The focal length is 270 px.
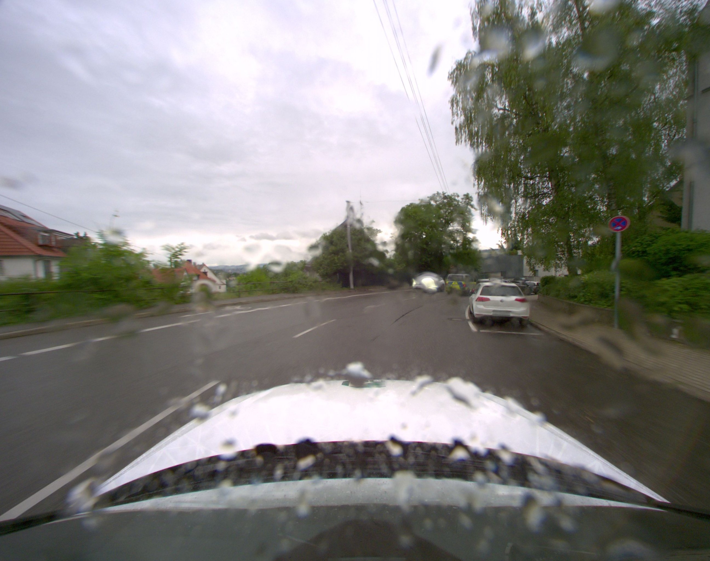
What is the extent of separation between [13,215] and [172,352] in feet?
151

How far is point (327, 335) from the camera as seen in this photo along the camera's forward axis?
23.1 ft

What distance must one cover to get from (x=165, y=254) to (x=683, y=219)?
922 inches

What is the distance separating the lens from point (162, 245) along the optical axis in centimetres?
1245

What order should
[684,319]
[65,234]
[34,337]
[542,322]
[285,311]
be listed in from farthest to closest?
[65,234] > [285,311] > [542,322] > [34,337] > [684,319]

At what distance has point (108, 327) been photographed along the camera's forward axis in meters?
7.53

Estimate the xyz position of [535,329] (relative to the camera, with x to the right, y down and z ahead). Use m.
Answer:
(5.41, 1.54, 8.20)

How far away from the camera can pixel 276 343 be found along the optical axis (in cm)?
615

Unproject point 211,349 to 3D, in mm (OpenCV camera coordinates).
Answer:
(-3102, 1456, 5556)

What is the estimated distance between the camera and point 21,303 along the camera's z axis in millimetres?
7658

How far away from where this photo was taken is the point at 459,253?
3839 centimetres

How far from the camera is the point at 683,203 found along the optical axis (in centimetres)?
1156

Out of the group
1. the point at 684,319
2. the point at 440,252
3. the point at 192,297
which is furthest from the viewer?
the point at 440,252

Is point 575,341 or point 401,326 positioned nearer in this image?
point 575,341

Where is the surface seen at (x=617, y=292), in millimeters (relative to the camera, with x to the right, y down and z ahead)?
(7589, 390, 7821)

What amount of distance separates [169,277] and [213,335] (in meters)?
8.48

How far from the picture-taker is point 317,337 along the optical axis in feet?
22.4

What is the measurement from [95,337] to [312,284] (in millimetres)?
15480

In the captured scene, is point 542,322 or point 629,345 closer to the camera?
point 629,345

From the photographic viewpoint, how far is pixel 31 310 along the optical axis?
780cm

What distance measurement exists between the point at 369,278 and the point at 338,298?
12.5 meters

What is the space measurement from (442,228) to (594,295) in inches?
1301

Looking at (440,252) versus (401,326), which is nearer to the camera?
(401,326)
